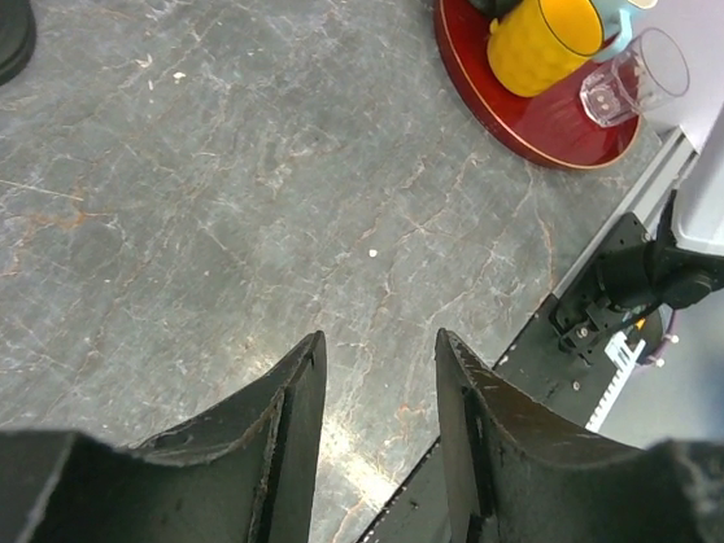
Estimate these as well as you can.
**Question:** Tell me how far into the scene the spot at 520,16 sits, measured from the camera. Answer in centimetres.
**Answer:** Its depth is about 49.1 centimetres.

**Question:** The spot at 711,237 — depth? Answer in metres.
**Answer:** About 0.389 metres from the camera.

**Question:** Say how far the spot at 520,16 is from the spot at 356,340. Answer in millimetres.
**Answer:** Estimated: 355 millimetres.

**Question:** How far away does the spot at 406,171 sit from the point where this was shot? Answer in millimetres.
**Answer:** The camera is 467 millimetres from the spot at 406,171.

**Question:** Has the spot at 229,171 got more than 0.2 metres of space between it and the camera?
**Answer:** Yep

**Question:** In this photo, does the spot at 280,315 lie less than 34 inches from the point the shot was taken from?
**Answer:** Yep

